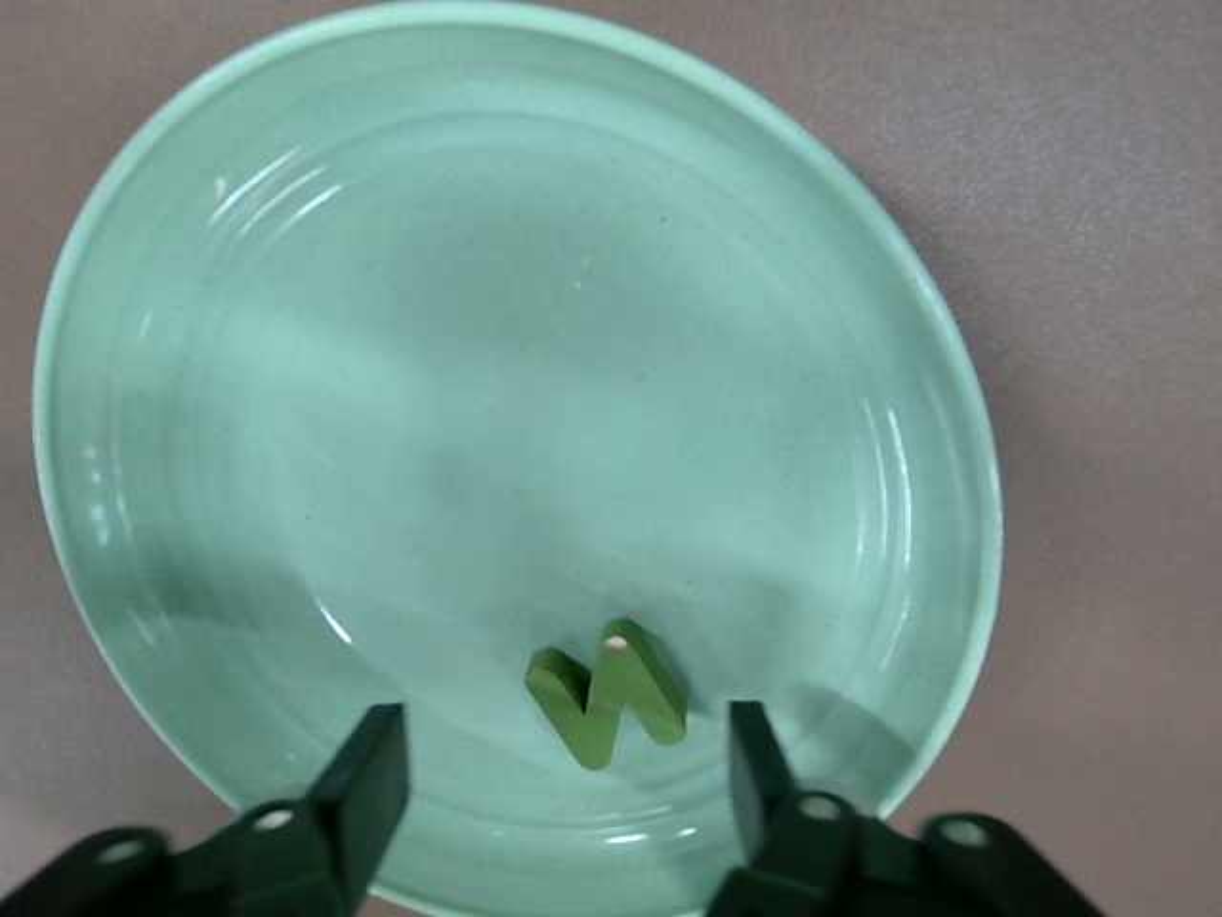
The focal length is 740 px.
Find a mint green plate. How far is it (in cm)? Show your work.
Position in the image: (472, 335)
Opposite edges: (39, 460), (993, 460)
Span in pixels = 993 - 39 = 954 px
Physical span ≈ 19.0 cm
Depth = focal length × physical span / span in pixels = 740 × 19.0 / 954 = 14.7 cm
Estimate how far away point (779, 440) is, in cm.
15.1
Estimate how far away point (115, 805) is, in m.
0.23
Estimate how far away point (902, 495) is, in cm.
14.5
